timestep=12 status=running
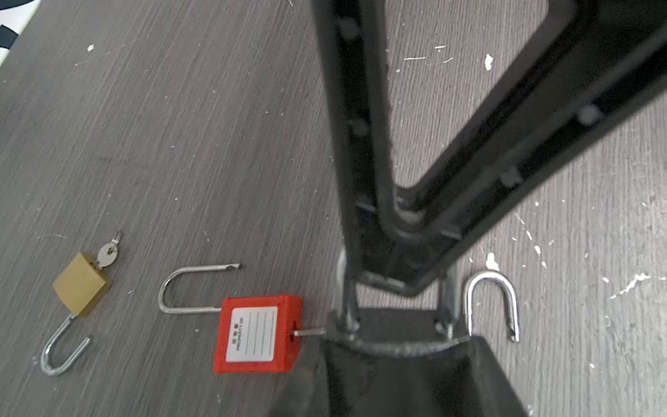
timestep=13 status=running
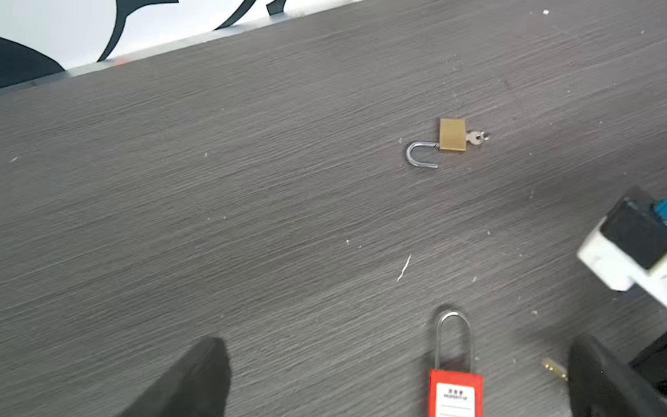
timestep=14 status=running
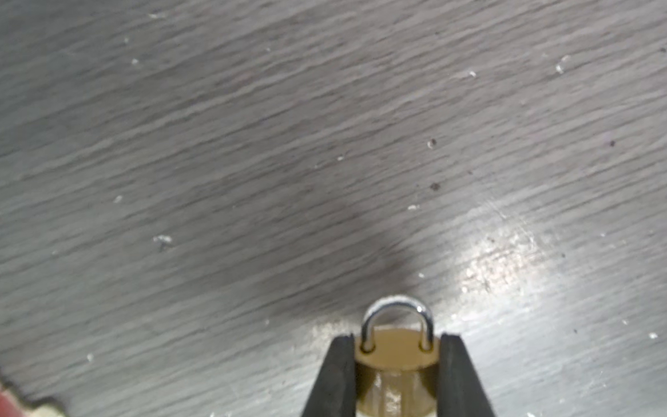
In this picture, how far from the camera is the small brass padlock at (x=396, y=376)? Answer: From the lens, the small brass padlock at (x=396, y=376) is about 93 millimetres away.
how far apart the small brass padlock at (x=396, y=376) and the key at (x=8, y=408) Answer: The small brass padlock at (x=396, y=376) and the key at (x=8, y=408) sit about 114 millimetres from each other.
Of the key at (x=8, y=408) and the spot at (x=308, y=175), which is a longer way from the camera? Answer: Ranking the key at (x=8, y=408) and the spot at (x=308, y=175) by depth, the farther comes out as the key at (x=8, y=408).
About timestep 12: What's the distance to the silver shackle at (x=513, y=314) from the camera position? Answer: The camera sees the silver shackle at (x=513, y=314) at a depth of 217 millimetres.
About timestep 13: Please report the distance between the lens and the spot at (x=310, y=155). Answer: In camera coordinates, the spot at (x=310, y=155) has a depth of 408 millimetres.
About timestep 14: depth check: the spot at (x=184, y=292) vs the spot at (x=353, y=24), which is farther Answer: Out of the spot at (x=184, y=292) and the spot at (x=353, y=24), the one further from the camera is the spot at (x=184, y=292).
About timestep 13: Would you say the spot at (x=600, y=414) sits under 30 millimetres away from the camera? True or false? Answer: false
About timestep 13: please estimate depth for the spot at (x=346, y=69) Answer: The depth of the spot at (x=346, y=69) is 444 millimetres.
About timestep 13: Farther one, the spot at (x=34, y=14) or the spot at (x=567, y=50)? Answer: Of the pair the spot at (x=34, y=14) and the spot at (x=567, y=50), the one farther out is the spot at (x=34, y=14).
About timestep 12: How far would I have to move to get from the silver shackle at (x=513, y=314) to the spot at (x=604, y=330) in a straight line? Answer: The direct distance between the silver shackle at (x=513, y=314) and the spot at (x=604, y=330) works out to 49 millimetres.
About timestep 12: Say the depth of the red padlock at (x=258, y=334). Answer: From the lens, the red padlock at (x=258, y=334) is about 251 millimetres away.
